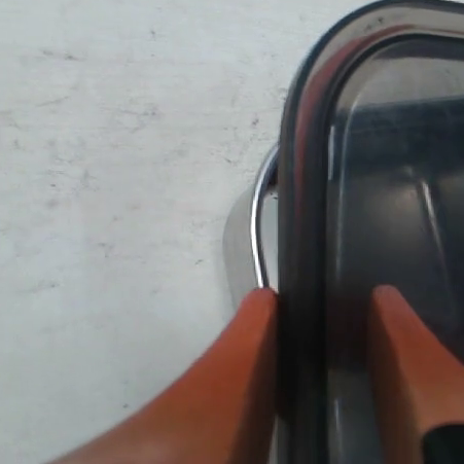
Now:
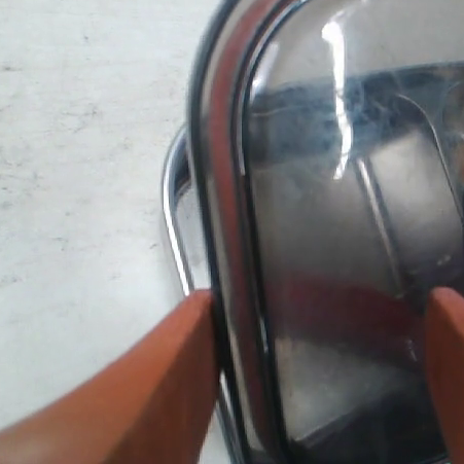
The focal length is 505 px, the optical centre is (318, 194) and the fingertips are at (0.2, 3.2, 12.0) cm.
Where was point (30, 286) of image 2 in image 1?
[67, 293]
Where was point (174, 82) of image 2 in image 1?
[237, 89]
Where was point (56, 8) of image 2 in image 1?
out of view
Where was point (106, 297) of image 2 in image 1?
[144, 312]
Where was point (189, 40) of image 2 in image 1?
[258, 46]
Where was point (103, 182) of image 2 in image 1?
[155, 188]
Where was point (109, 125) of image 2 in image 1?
[167, 127]
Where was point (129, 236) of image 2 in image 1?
[175, 248]
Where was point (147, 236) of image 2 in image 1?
[194, 249]
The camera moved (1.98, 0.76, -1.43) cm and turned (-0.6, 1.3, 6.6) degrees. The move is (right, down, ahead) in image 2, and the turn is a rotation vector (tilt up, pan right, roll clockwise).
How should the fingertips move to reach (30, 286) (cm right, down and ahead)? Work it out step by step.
In image 1: (67, 293)
Lens distortion: small
Corrected for the turn = (67, 293) rotated by (0.6, -1.3, -6.6) degrees = (66, 318)
Disparity in x = 66 - 30 = 36 px
Pixels from centre = 66 - 318 = -252 px
Depth = (focal length * move right - pixels from centre * move ahead) / disparity = (505 * 1.98 - (-252) * (-1.43)) / 36 = (999.9 - 360.36) / 36 = 639.54 / 36 = 17.8 cm
Right of the camera ≈ -10.0 cm
Down from the camera ≈ 3.2 cm
Offset = (right, down, depth) - fingertips = (-10.0, 3.2, 17.8) - (0.2, 3.2, 12.0) = (-10.2, 0.0, 5.8) cm
Between the fingers? no
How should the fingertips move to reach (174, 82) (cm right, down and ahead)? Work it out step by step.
In image 1: (237, 89)
Lens distortion: small
Corrected for the turn = (237, 89) rotated by (0.6, -1.3, -6.6) degrees = (213, 94)
Disparity in x = 213 - 174 = 39 px
Pixels from centre = 213 - 318 = -105 px
Depth = (focal length * move right - pixels from centre * move ahead) / disparity = (505 * 1.98 - (-105) * (-1.43)) / 39 = (999.9 - 150.15) / 39 = 849.75 / 39 = 21.8 cm
Right of the camera = (x - centre x) * depth / focal length = (174 - 318) * 21.8 / 505 = -6.2 cm
Down from the camera = (y - centre y) * depth / focal length = (82 - 194) * 21.8 / 505 = -4.8 cm
Offset = (right, down, depth) - fingertips = (-6.2, -4.8, 21.8) - (0.2, 3.2, 12.0) = (-6.4, -8.0, 9.8) cm
Between the fingers? no
